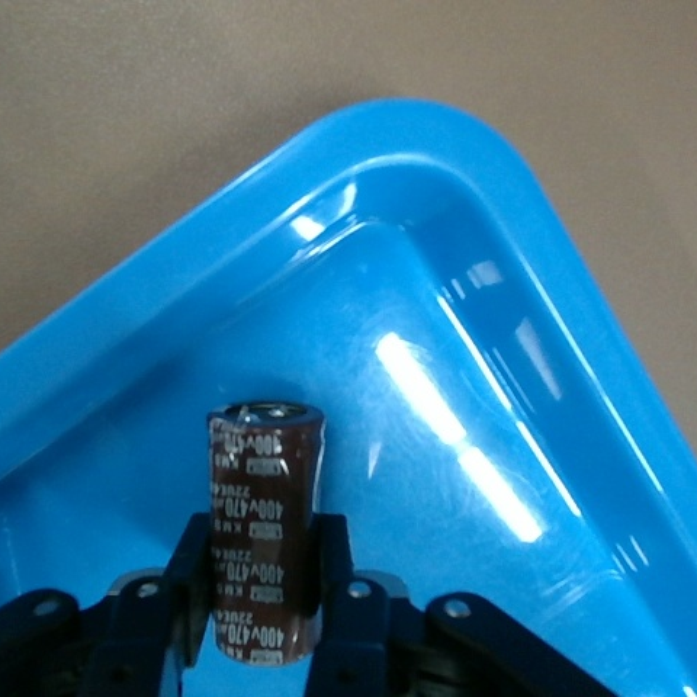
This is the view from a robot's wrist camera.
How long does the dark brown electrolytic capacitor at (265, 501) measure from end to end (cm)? Roughly 6.4 cm.
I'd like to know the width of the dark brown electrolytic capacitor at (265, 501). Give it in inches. Best guess: 0.9 in.
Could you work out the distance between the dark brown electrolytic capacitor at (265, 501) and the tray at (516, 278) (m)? The distance is about 0.076 m.
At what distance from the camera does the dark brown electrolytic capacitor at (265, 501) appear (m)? Close to 0.131 m.
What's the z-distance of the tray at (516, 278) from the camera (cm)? It's 12.5 cm away.
